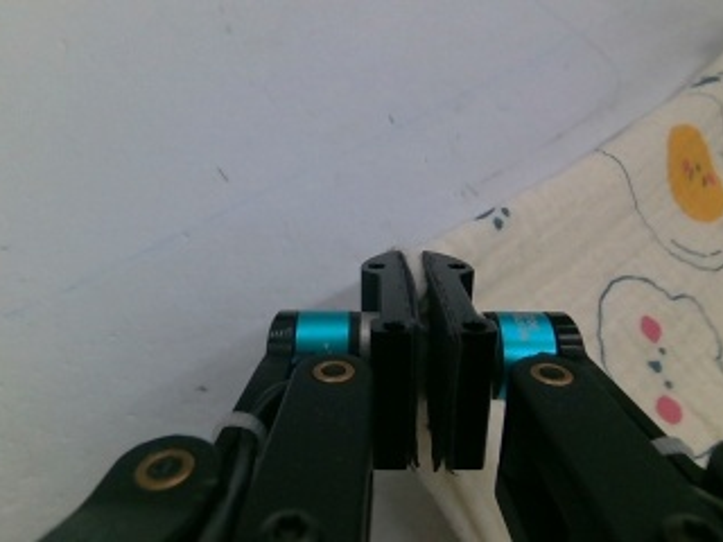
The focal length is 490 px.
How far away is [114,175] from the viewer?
14.3cm

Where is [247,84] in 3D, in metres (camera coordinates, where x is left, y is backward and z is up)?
(0.040, -0.174, 0.066)

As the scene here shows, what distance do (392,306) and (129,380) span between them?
2.74 inches

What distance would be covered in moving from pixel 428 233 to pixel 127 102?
0.347 ft

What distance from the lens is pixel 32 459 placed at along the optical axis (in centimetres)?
10.3

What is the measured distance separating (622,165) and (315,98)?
0.381 feet

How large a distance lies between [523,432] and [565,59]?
213mm

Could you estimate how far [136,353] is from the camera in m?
0.119

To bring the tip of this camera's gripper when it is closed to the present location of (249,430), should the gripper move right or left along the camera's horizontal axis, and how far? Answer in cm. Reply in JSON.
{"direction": "left", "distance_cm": 2.5}

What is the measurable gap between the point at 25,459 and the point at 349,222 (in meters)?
0.100

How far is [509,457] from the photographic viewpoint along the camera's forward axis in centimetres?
7.3

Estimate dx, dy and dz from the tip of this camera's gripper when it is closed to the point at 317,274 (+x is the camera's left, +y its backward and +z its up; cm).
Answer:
(2.3, -2.7, 0.7)

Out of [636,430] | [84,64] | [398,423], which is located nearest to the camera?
[636,430]

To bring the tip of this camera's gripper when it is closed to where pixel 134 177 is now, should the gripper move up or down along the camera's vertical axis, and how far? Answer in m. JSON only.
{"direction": "up", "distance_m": 0.035}

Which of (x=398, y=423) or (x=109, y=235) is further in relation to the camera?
(x=109, y=235)

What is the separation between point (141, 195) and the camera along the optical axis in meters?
0.142

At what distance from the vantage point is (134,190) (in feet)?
0.466

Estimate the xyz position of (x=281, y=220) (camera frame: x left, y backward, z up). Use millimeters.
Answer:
(24, -147, 15)

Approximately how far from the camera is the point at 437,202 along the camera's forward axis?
16.4 cm

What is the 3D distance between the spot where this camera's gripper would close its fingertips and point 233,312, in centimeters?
4.7

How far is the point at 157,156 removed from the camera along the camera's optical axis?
150mm

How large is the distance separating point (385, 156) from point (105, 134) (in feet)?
0.293

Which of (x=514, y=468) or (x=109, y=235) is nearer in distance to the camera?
(x=514, y=468)

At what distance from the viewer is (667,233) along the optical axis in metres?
0.175

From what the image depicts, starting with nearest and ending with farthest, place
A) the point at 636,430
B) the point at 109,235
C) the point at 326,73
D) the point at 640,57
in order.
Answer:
the point at 636,430 < the point at 109,235 < the point at 326,73 < the point at 640,57

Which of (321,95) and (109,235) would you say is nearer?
(109,235)

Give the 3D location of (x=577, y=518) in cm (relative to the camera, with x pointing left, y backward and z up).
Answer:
(-2.3, -5.3, -2.7)
